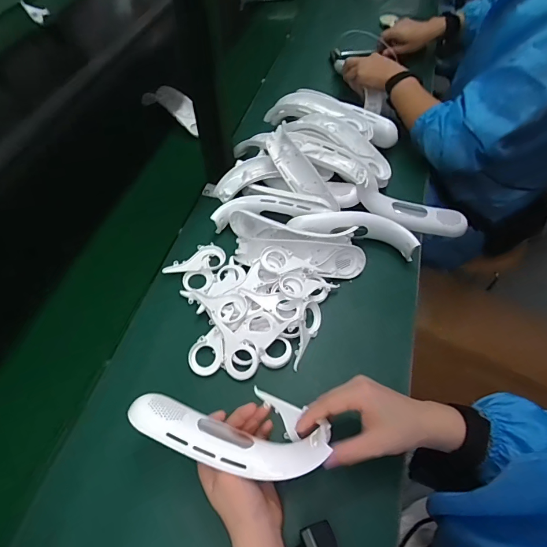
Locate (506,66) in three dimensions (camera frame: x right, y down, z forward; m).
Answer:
(0.364, -0.323, 0.590)

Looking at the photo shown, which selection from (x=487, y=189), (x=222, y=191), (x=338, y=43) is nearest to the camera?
(x=222, y=191)

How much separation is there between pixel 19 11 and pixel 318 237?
1.289 meters

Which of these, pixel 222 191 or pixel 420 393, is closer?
pixel 222 191

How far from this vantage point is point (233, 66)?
3.243ft

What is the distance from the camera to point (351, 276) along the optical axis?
0.585m

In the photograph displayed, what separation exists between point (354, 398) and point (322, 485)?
0.474ft

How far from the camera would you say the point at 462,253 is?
1.030 m

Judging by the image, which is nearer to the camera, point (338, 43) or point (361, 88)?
point (361, 88)

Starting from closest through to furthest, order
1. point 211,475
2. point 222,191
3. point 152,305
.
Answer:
1. point 211,475
2. point 152,305
3. point 222,191

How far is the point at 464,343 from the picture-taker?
1236 mm

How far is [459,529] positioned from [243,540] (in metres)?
0.194

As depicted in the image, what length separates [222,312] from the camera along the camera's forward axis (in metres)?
0.529

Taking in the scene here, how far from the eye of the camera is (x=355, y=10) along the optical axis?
1124mm

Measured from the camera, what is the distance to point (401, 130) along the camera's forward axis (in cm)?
74.1

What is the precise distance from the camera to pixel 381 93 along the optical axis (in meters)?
0.823

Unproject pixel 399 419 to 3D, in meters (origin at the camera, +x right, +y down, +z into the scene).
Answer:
(0.125, 0.145, 0.375)

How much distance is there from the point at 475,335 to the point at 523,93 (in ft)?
2.661

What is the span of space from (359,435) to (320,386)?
0.122 m

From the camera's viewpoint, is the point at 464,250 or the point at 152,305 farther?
the point at 464,250

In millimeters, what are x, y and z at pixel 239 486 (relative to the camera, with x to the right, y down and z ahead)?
(-32, 201, 357)

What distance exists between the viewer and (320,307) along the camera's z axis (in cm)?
54.3

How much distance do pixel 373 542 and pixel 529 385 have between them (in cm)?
44.3
